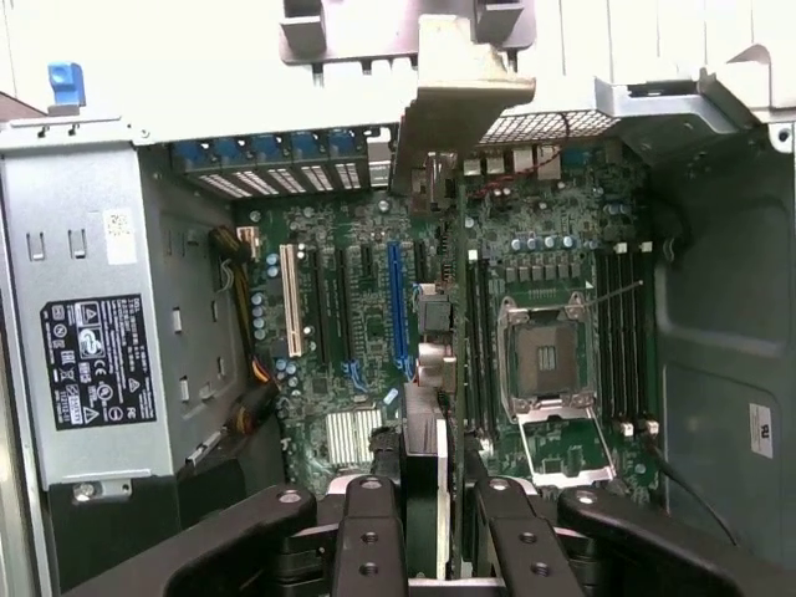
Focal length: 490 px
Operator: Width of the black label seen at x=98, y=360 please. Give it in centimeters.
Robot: 5.0 centimeters
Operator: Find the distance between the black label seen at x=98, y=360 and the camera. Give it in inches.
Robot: 9.5 inches
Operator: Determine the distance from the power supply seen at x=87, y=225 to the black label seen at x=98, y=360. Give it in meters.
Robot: 0.066 meters
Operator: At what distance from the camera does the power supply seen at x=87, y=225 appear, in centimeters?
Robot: 23.6 centimeters
